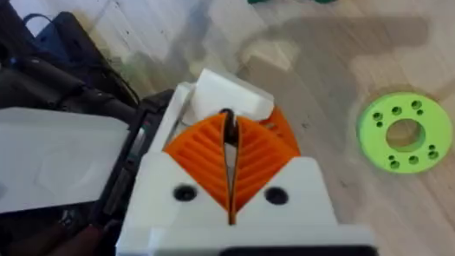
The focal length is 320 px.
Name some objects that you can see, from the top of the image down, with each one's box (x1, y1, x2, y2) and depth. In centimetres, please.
- white plastic panel: [183, 69, 274, 125]; 20.8 cm
- white plastic panel: [149, 82, 194, 152]; 20.3 cm
- lime green plastic ring: [358, 93, 452, 174]; 32.9 cm

